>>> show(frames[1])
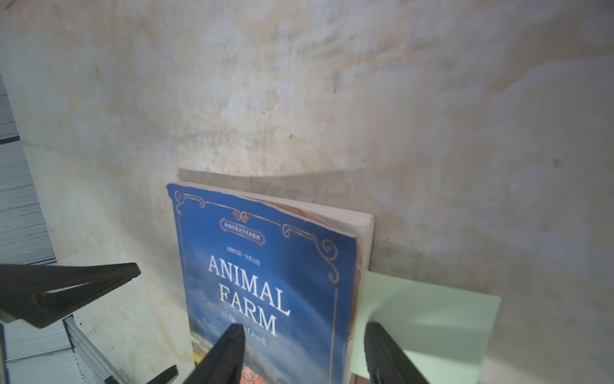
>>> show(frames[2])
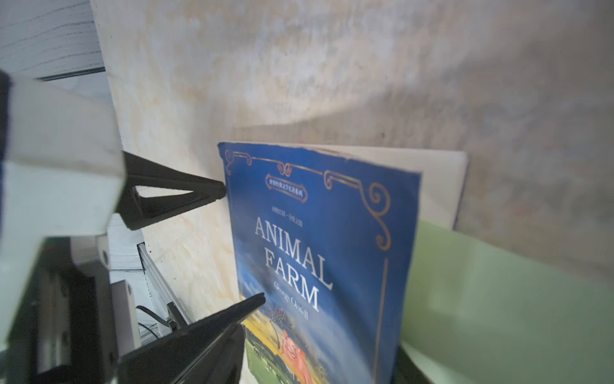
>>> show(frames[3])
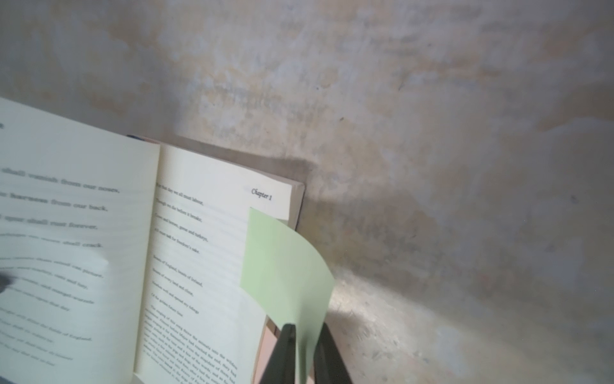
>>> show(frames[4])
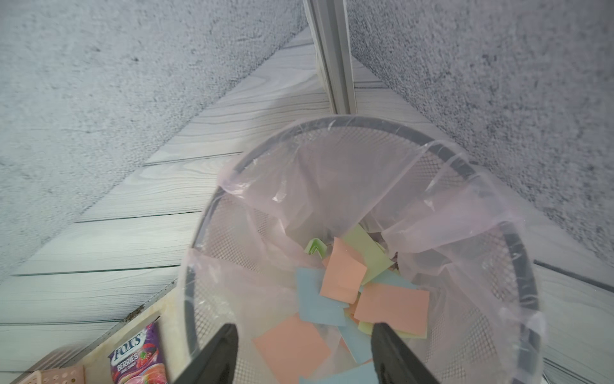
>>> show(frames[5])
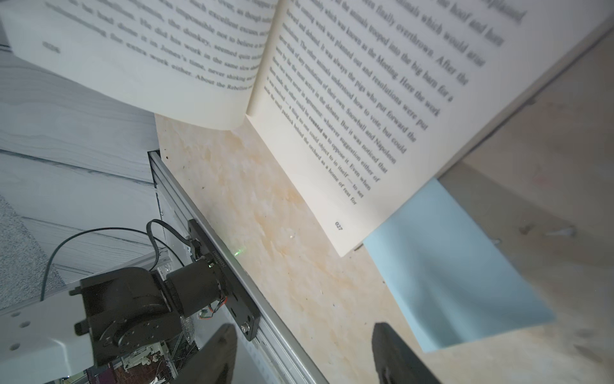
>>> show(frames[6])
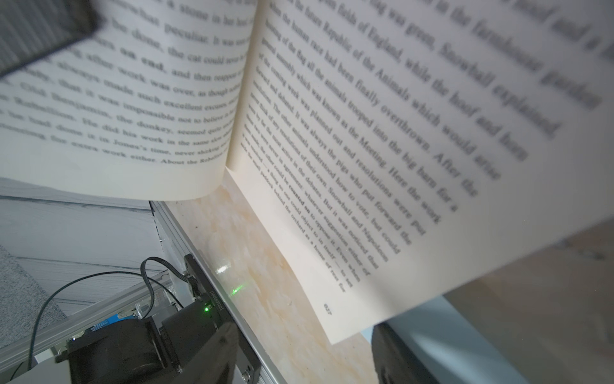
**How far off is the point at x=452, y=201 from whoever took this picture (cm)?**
The depth of the point at x=452, y=201 is 6 cm.

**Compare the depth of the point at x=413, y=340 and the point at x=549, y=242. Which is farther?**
Seen from the camera, of the point at x=413, y=340 and the point at x=549, y=242 the further one is the point at x=413, y=340.

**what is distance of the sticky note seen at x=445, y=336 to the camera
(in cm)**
The depth at the sticky note seen at x=445, y=336 is 8 cm.

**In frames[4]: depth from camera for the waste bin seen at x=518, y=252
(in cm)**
The waste bin seen at x=518, y=252 sits 12 cm from the camera.

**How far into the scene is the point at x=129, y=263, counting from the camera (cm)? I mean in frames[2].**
Along the camera's viewing axis, the point at x=129, y=263 is 53 cm out.

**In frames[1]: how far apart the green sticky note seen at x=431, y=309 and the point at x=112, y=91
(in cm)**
The 3D distance between the green sticky note seen at x=431, y=309 and the point at x=112, y=91 comes to 27 cm.

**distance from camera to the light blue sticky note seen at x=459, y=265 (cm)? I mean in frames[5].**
In camera coordinates, the light blue sticky note seen at x=459, y=265 has a depth of 9 cm.

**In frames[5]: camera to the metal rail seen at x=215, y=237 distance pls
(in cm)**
The metal rail seen at x=215, y=237 sits 33 cm from the camera.

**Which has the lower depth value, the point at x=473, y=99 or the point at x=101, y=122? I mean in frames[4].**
Of the point at x=473, y=99 and the point at x=101, y=122, the camera is closer to the point at x=473, y=99.

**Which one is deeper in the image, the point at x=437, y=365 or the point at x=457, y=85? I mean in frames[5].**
Of the point at x=457, y=85 and the point at x=437, y=365, the camera is farther from the point at x=437, y=365.

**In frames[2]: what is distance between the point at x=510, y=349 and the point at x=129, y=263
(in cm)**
The straight-line distance between the point at x=510, y=349 and the point at x=129, y=263 is 69 cm.

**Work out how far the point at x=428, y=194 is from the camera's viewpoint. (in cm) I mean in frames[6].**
Measured from the camera, the point at x=428, y=194 is 7 cm away.

